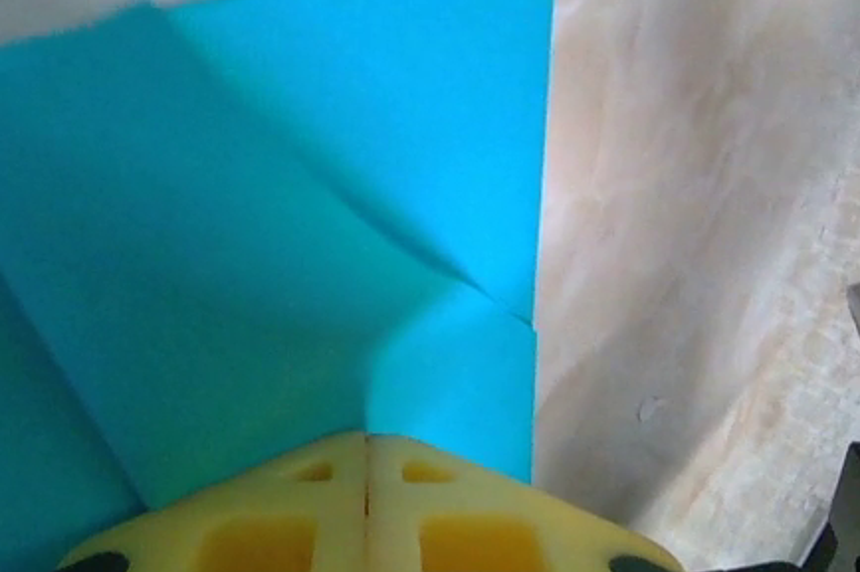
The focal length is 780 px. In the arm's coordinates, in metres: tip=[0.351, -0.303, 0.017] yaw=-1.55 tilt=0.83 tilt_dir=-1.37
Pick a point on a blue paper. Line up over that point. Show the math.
Blue paper: pixel (70, 276)
Where the gripper would land: (354, 465)
Gap right in the picture ≈ -0.033 m
Gap up in the picture ≈ 0.037 m
Picture right, in the arm's axes = (cos(yaw), sin(yaw)) = (cos(-1.55), sin(-1.55)) = (0.021, -1.000)
Picture up, in the arm's axes = (-sin(yaw), cos(yaw)) = (1.000, 0.021)
Move = gap right * picture right + gap up * picture up = -0.033 * (0.021, -1.000) + 0.037 * (1.000, 0.021) = (0.036, 0.034) m
Goal = tip + move = (0.351, -0.303) + (0.036, 0.034) = (0.387, -0.269) m
Distance to move = sqrt(0.036^2 + 0.034^2) = 0.050 m
Lined up before moving (within 0.02 m)? 0.050 >= 0.02, so no
